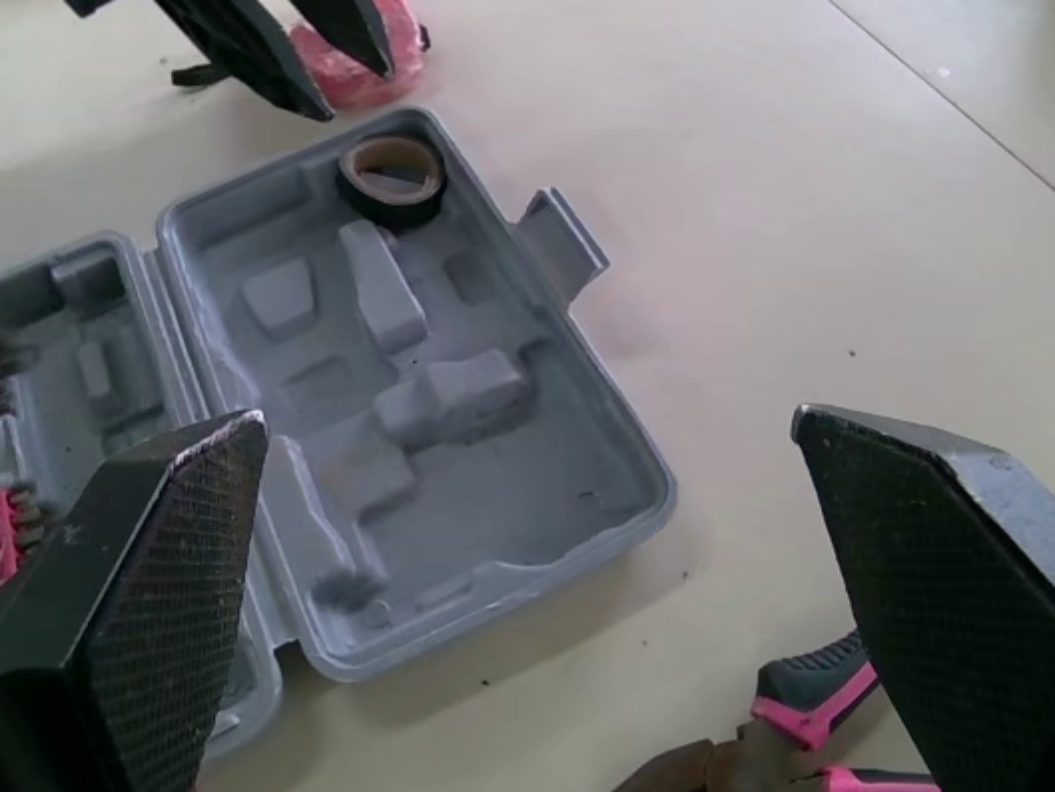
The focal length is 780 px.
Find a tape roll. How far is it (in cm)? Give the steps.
Position in the image: (389, 174)
Edge pixels: (338, 183), (443, 183)
Size in pixels = 443 - 338 = 105 px
Physical size ≈ 4.2 cm
Depth = focal length × physical size / size in pixels = 780 × 4.2 / 105 = 31.2 cm
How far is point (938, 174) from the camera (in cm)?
30.0
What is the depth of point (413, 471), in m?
0.258
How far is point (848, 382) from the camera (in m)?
0.259
